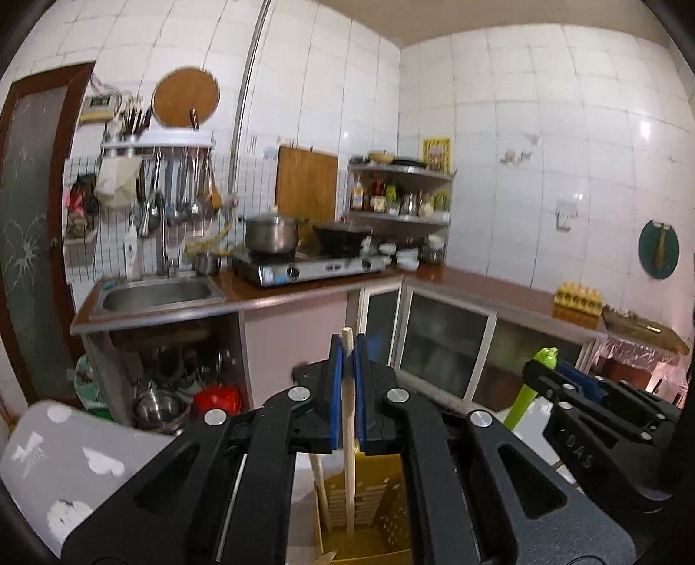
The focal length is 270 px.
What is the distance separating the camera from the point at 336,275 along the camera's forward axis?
1.224 m

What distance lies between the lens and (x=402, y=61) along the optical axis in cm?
183.7

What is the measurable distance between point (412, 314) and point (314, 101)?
1464mm

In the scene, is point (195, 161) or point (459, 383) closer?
point (195, 161)

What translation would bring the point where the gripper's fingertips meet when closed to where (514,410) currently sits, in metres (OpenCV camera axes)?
(0.124, 0.064, 0.023)

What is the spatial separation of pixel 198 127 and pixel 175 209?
1.451 ft

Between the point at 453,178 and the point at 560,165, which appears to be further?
the point at 453,178

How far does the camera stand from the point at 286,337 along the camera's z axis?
109.7 cm

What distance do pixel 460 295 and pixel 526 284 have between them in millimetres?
637

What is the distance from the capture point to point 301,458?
0.988 ft

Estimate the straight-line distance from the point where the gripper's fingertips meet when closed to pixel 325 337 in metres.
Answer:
1.166

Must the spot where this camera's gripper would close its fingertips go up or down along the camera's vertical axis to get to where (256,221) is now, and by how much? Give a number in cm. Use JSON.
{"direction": "up", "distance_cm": 27.1}

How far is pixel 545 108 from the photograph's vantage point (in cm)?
110.6

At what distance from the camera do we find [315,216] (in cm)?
165.8

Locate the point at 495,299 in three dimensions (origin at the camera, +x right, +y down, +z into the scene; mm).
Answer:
(689, 105, 1110)

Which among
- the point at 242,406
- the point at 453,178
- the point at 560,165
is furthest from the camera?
the point at 453,178

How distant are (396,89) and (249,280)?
2032 millimetres

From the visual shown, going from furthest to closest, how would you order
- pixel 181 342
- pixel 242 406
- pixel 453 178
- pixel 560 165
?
pixel 453 178, pixel 560 165, pixel 242 406, pixel 181 342

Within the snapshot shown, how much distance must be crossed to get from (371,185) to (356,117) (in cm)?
54.8

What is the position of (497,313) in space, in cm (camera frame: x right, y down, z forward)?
(68.2, 16.4, 108.2)

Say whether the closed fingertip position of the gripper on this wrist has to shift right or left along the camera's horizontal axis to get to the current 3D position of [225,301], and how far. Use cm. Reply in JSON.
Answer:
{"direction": "left", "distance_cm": 41.9}

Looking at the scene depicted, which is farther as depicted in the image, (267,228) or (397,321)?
(397,321)

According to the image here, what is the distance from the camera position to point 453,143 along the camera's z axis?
1.685 metres

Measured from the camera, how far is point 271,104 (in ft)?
4.232

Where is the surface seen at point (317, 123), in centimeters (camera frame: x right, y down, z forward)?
(-19.4, -99.3, 152.8)

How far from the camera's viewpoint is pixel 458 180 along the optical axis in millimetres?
1714

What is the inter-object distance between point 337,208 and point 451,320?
1040mm
